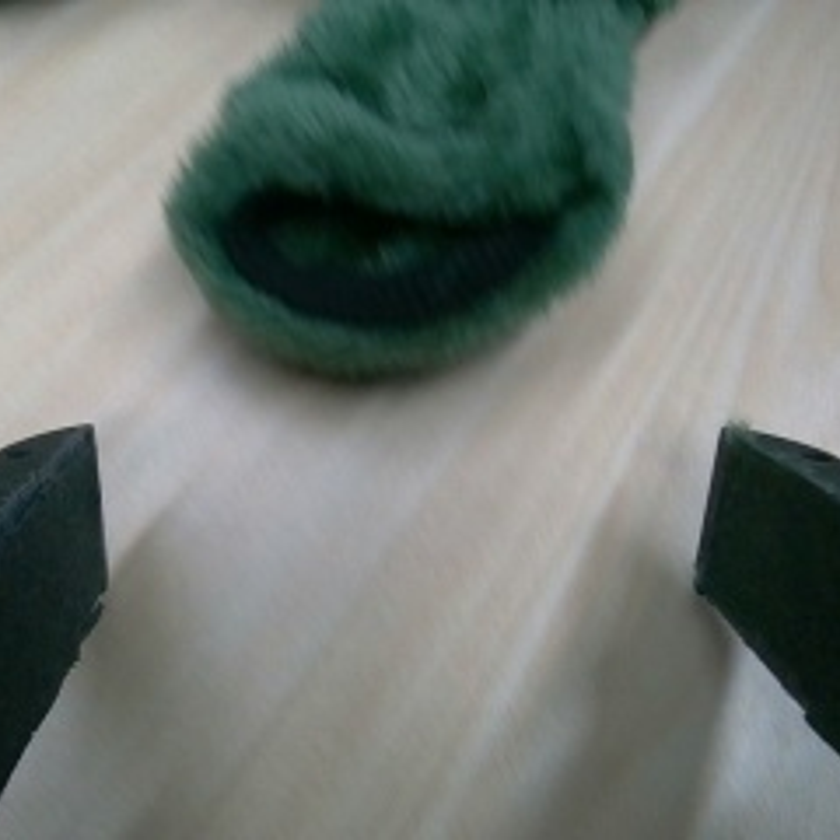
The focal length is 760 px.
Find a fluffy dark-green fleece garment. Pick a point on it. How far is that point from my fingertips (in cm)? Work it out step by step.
Where the fingertips would meet: pixel (400, 470), depth: about 11.4 cm
Fluffy dark-green fleece garment: pixel (393, 204), depth: about 10.6 cm
Forward = object depth - fingertip depth = 10.6 - 11.4 = -0.8 cm
Right of the fingertips: about -0.2 cm
Down from the fingertips: about -3.8 cm
Total distance = sqrt(forward^2 + right^2 + down^2) = sqrt((-0.8)^2 + (-0.2)^2 + (-3.8)^2) = 3.9 cm
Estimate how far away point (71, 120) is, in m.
0.147
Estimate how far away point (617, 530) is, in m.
0.108
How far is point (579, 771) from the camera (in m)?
0.094
